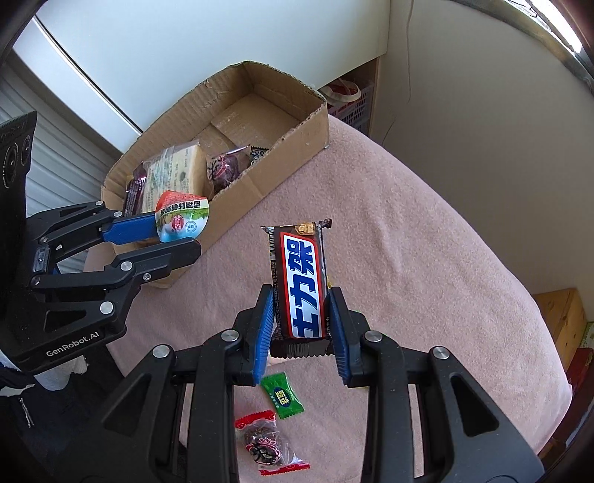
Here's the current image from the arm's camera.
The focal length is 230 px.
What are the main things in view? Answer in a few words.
Cardboard box, wrapped snacks, black grippers, pink cloth
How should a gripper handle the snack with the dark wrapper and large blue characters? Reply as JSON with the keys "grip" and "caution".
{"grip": "hold it gently by both long sides", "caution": "avoid squeezing hard enough to crush it or tear the wrapper"}
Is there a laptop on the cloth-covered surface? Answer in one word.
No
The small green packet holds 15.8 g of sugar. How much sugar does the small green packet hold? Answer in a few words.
15.8 g
Please tell me the depth of the chocolate bar at (301, 281) as seen from the camera.
11.1 cm
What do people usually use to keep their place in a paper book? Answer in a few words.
A bookmark
